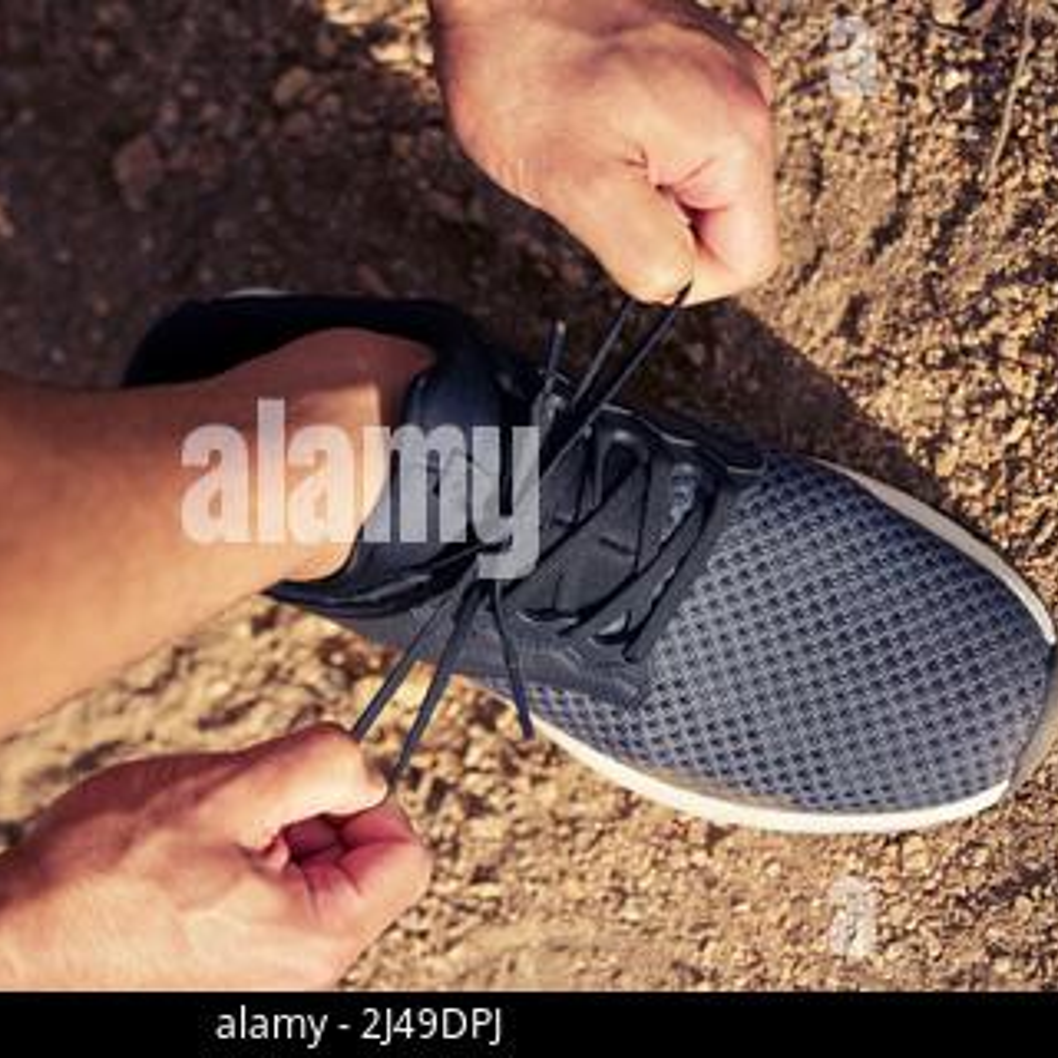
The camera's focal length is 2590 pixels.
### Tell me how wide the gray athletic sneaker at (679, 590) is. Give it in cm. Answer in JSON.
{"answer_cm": 10.7}

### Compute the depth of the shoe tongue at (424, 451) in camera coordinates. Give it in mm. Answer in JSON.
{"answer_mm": 699}

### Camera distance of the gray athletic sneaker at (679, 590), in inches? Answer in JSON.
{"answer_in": 30.5}

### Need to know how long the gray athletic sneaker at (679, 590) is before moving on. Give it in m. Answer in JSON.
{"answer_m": 0.297}

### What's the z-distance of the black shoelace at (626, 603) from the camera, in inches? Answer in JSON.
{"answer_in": 30.1}

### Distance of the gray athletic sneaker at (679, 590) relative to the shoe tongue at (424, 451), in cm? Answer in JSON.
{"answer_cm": 11.5}

